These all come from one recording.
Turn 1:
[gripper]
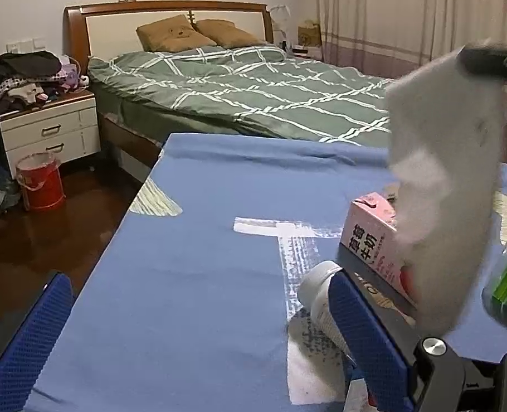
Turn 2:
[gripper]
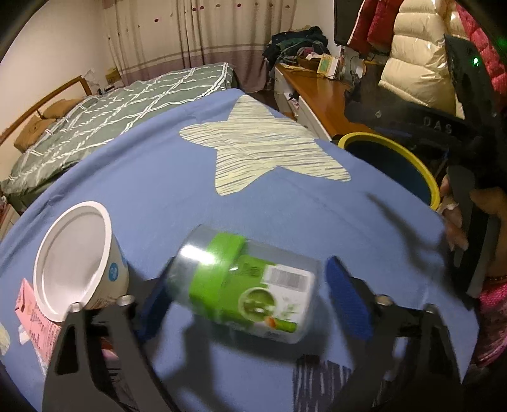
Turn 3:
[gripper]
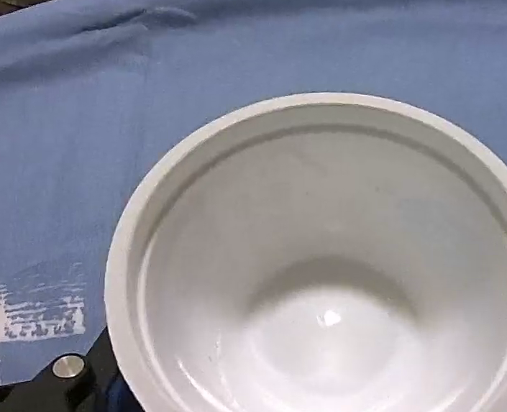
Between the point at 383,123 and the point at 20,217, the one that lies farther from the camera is the point at 20,217.
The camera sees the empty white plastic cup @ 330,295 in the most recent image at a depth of 0.129 m.
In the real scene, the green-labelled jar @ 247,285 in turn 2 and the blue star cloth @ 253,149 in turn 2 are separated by 0.183 m, point to point.
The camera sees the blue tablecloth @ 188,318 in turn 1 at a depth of 0.243 m.
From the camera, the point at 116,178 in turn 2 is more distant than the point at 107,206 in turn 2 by 0.027 m.
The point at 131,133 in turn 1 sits 1.618 m from the camera.
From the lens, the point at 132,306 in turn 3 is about 0.086 m away.
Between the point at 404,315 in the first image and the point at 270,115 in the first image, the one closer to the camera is the point at 404,315 in the first image.
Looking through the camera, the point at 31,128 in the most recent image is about 0.196 m away.
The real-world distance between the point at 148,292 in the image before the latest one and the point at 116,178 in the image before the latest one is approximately 0.198 m.
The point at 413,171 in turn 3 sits 0.106 m from the camera.
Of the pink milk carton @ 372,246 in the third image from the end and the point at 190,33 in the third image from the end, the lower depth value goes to the pink milk carton @ 372,246 in the third image from the end.
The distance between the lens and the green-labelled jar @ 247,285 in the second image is 0.081 m.
